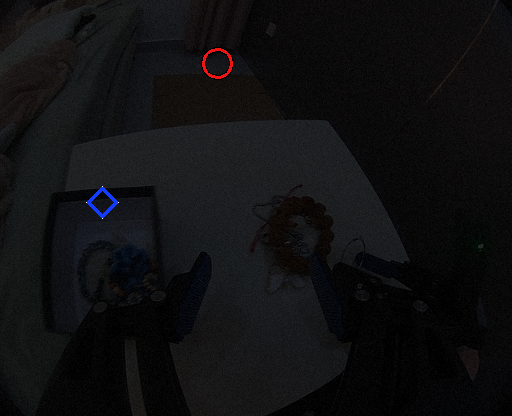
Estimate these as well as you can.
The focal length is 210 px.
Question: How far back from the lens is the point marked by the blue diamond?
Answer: 14.8 cm.

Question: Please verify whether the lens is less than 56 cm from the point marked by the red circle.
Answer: No.

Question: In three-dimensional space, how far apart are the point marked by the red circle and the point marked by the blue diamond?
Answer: 150.5 cm.

